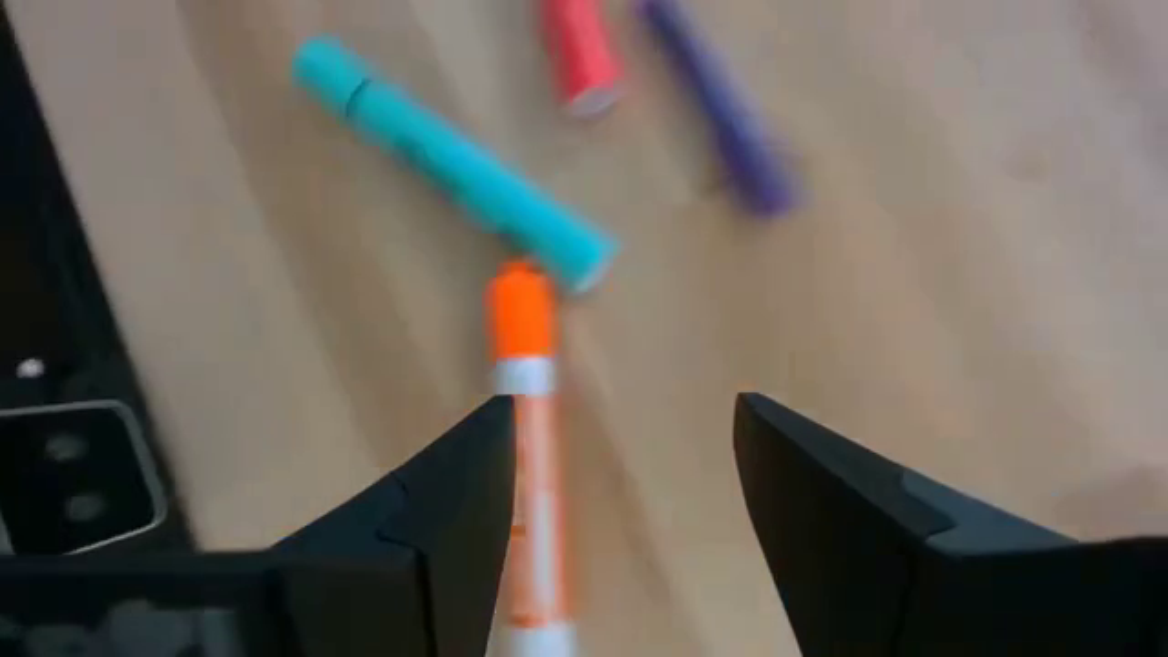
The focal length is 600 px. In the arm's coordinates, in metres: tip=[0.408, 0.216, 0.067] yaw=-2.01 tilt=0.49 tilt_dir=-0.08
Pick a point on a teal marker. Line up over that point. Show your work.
Teal marker: at (448, 161)
Where the gripper would land: (659, 407)
Offset right in the image ≈ -0.063 m
Offset up in the image ≈ 0.075 m
Image right, in the arm's axes = (cos(yaw), sin(yaw)) = (cos(-2.01), sin(-2.01)) = (-0.425, -0.905)
Image up, in the arm's axes = (-sin(yaw), cos(yaw)) = (0.905, -0.425)
Move = offset right × image right + offset up × image up = -0.063 × (-0.425, -0.905) + 0.075 × (0.905, -0.425) = (0.095, 0.025) m
New position = tip + move = (0.408, 0.216) + (0.095, 0.025) = (0.503, 0.241) m
Distance to move = √(0.095² + 0.025²) = 0.098 m
Lined up already (within 0.02 m)? 0.098 ≥ 0.02, so no
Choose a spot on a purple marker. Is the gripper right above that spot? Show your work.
Purple marker: at (716, 106)
Where the gripper would land: (659, 407)
Offset right in the image ≈ 0.019 m
Offset up in the image ≈ 0.091 m
Image right, in the arm's axes = (cos(yaw), sin(yaw)) = (cos(-2.01), sin(-2.01)) = (-0.425, -0.905)
Image up, in the arm's axes = (-sin(yaw), cos(yaw)) = (0.905, -0.425)
Move = offset right × image right + offset up × image up = 0.019 × (-0.425, -0.905) + 0.091 × (0.905, -0.425) = (0.074, -0.056) m
New position = tip + move = (0.408, 0.216) + (0.074, -0.056) = (0.482, 0.160) m
Distance to move = √(0.074² + (-0.056)²) = 0.093 m
Lined up (within 0.02 m)? 0.093 ≥ 0.02, so no
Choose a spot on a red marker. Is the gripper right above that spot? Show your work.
Red marker: at (581, 52)
Where the gripper would land: (659, 407)
Offset right in the image ≈ -0.021 m
Offset up in the image ≈ 0.105 m
Image right, in the arm's axes = (cos(yaw), sin(yaw)) = (cos(-2.01), sin(-2.01)) = (-0.425, -0.905)
Image up, in the arm's axes = (-sin(yaw), cos(yaw)) = (0.905, -0.425)
Move = offset right × image right + offset up × image up = -0.021 × (-0.425, -0.905) + 0.105 × (0.905, -0.425) = (0.104, -0.026) m
New position = tip + move = (0.408, 0.216) + (0.104, -0.026) = (0.512, 0.190) m
Distance to move = √(0.104² + (-0.026)²) = 0.107 m
Lined up (within 0.02 m)? 0.107 ≥ 0.02, so no
